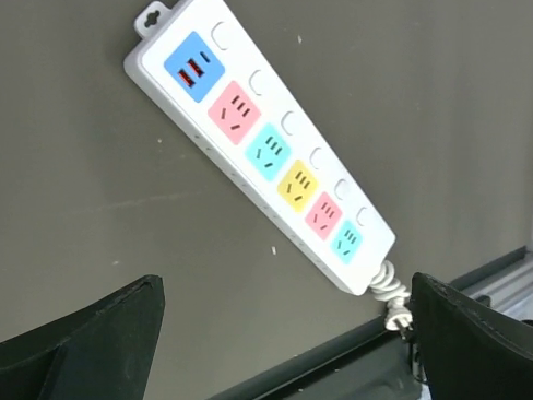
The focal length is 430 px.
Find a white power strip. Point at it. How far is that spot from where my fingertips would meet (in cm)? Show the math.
Where the fingertips would meet: pixel (285, 285), depth: about 14.9 cm
White power strip: pixel (196, 62), depth: about 28.2 cm
Forward = object depth - fingertip depth = 28.2 - 14.9 = 13.3 cm
Right of the fingertips: about -5.9 cm
Down from the fingertips: about -13.0 cm
Distance = sqrt(forward^2 + right^2 + down^2) = sqrt(13.3^2 + (-5.9)^2 + (-13.0)^2) = 19.5 cm
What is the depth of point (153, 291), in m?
0.139
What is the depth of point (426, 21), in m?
0.467
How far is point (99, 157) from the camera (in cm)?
28.5
